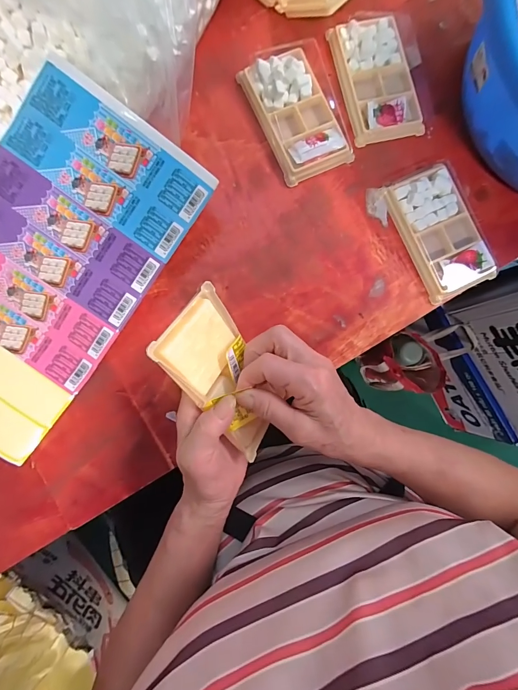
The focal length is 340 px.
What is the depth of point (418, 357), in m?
0.80
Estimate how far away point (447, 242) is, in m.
0.35
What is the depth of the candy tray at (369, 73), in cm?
37.2
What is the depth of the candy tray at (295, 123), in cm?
36.2
